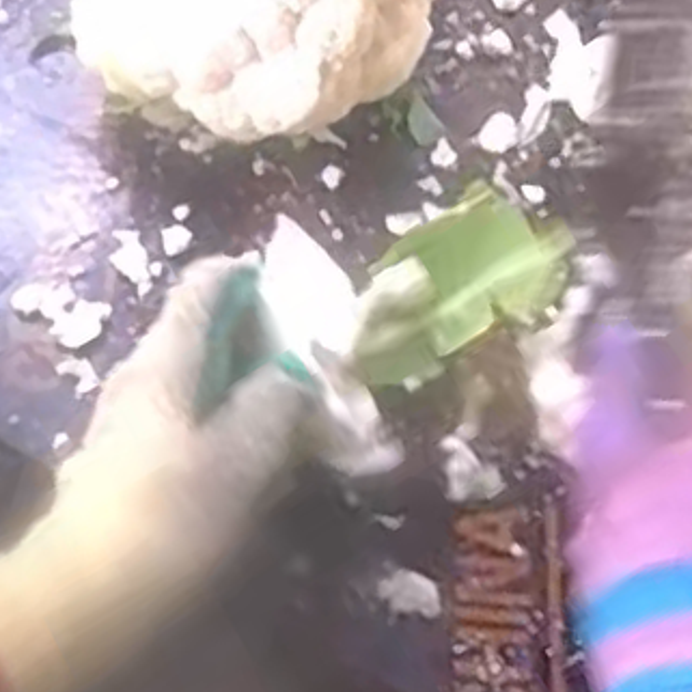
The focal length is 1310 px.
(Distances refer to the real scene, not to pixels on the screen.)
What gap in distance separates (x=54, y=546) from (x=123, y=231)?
0.673 feet

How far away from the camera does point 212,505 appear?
17.06 inches

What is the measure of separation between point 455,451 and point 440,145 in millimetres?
166

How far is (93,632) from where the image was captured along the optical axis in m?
0.424

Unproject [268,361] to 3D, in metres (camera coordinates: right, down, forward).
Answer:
(-0.029, 0.005, 0.482)

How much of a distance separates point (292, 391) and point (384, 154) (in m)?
0.200

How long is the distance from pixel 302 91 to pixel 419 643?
232 millimetres

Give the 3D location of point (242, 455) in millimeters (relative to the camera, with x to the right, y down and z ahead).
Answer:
(-35, 36, 442)

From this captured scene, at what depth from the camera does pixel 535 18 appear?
2.246ft

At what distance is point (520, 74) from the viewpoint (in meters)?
0.664

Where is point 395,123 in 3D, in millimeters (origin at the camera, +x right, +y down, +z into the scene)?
(24, -110, 644)

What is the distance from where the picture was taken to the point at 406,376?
54.8cm

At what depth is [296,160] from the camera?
0.629 m

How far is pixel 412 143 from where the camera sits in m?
0.640

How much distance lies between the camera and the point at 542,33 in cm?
67.8

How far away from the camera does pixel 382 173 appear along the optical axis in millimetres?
631

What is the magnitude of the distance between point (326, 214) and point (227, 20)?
110 mm

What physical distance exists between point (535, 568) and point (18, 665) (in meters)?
0.219
